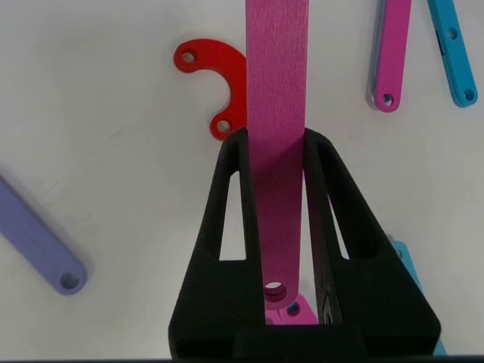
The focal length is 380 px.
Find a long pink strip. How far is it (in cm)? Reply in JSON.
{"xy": [277, 68], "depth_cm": 11.3}
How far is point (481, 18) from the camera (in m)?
0.315
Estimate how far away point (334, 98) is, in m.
0.272
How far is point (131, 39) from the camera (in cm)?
24.0
